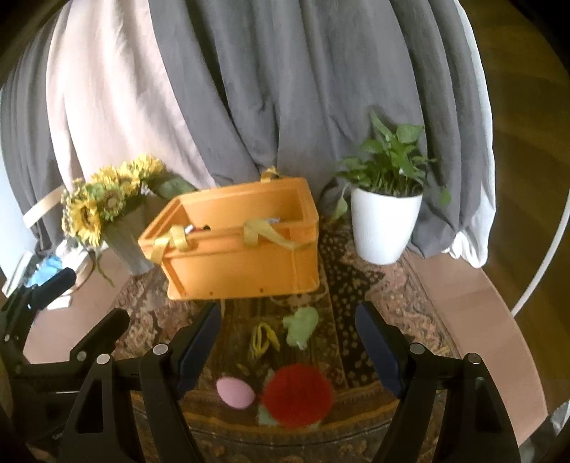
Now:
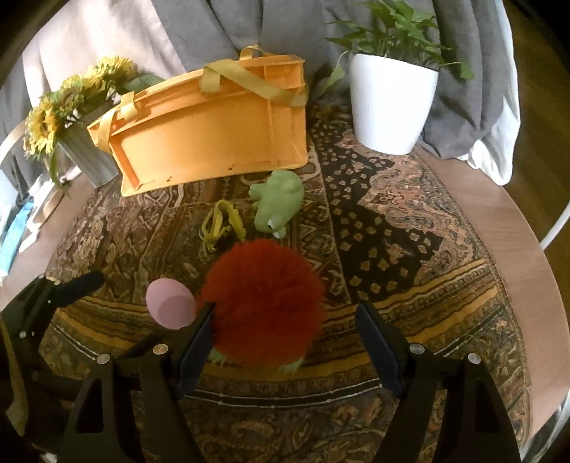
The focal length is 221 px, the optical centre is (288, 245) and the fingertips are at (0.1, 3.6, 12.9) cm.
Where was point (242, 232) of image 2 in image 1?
[278, 345]
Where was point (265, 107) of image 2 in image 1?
[290, 253]
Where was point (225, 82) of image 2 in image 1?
[261, 239]
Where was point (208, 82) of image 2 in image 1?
[249, 238]
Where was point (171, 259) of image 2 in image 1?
[226, 361]
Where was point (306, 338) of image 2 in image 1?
[323, 410]
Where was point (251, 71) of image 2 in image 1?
[281, 233]
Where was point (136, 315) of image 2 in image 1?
[204, 398]
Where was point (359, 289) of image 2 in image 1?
[354, 379]
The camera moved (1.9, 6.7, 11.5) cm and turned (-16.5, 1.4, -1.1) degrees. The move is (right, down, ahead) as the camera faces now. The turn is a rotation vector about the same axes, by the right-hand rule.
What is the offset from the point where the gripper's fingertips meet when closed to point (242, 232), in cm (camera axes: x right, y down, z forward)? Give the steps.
In image 1: (278, 345)
Lens distortion: too large to triangulate
Estimated depth ≈ 20.7 cm
Right of the camera = (x − centre x) × depth ÷ focal length = (242 − 288) × 20.7 ÷ 221 = -4.3 cm
Down from the camera = (y − centre y) × depth ÷ focal length = (232 − 245) × 20.7 ÷ 221 = -1.2 cm
Offset = (right, down, depth) − fingertips = (-4.3, -1.2, 20.7) − (0.1, 3.6, 12.9) = (-4.4, -4.8, 7.8) cm
If I closed now, would that point be between the fingertips? no
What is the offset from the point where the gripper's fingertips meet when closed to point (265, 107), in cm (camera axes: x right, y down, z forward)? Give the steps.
In image 1: (290, 253)
Lens distortion: too large to triangulate
Estimated depth ≈ 20.6 cm
Right of the camera ≈ -2.5 cm
Down from the camera ≈ -15.0 cm
Offset = (right, down, depth) − fingertips = (-2.5, -15.0, 20.6) − (0.1, 3.6, 12.9) = (-2.6, -18.6, 7.7) cm
If I closed now, would that point be between the fingertips? no
